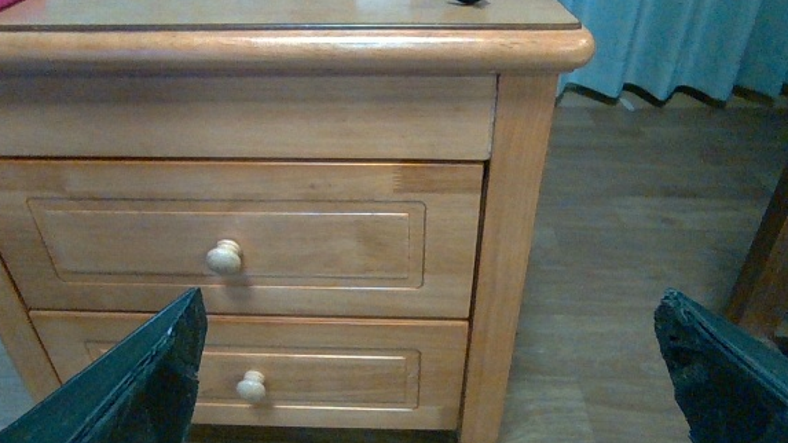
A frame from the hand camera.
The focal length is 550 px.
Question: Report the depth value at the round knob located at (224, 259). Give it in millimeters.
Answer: 406

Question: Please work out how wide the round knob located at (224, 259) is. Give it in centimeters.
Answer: 2.6

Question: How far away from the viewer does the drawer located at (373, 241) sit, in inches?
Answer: 16.2

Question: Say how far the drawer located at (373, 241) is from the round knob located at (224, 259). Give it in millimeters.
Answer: 111

